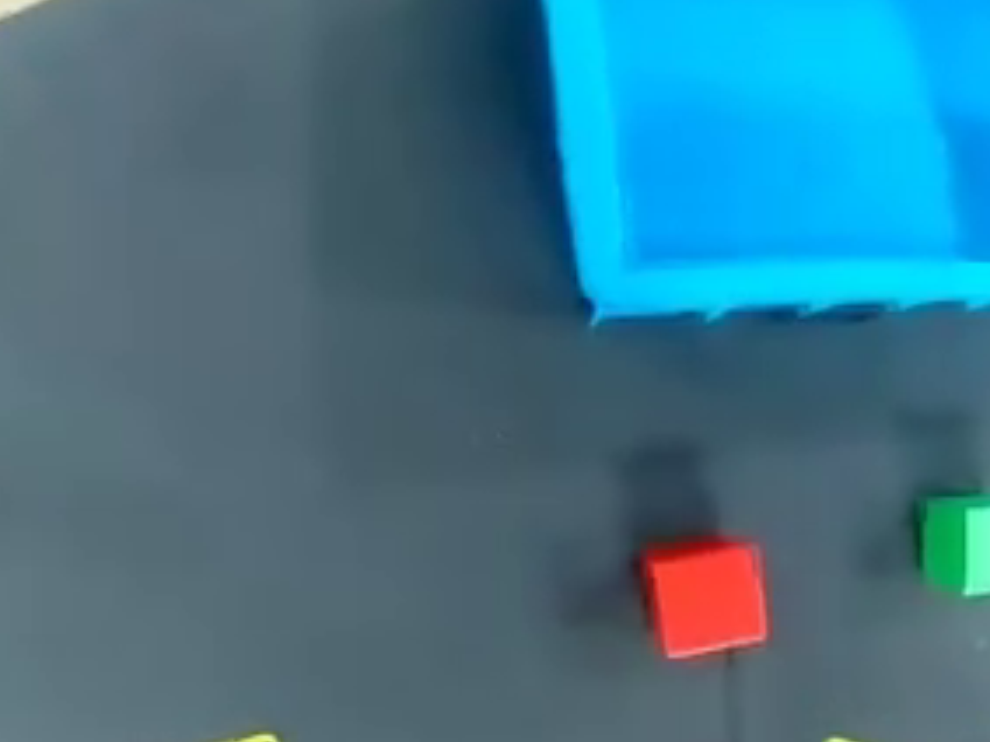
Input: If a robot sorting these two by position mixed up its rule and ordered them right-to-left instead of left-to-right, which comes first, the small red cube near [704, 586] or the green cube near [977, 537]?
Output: the green cube
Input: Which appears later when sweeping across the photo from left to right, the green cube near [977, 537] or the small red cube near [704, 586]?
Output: the green cube
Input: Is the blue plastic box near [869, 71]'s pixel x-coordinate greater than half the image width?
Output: yes
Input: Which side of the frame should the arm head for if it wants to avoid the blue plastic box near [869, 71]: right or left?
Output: left
